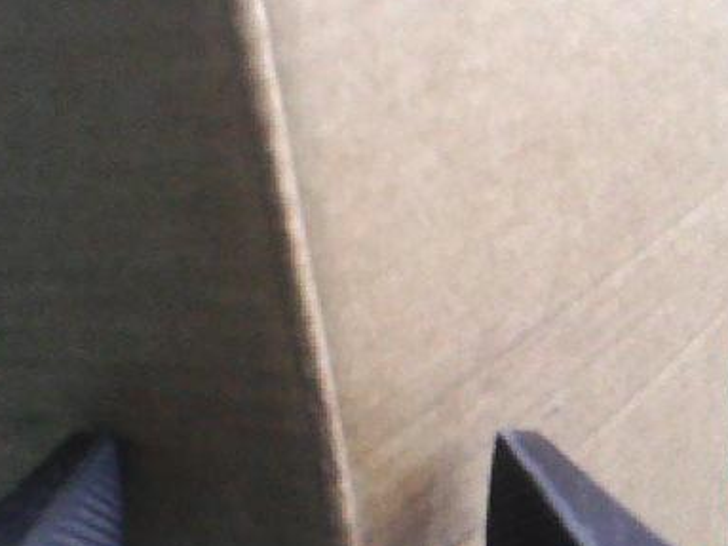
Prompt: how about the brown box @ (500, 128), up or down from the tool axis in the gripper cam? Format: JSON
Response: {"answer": "up"}

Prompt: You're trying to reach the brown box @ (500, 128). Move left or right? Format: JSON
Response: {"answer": "right"}

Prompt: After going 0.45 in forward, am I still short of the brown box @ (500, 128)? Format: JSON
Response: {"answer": true}

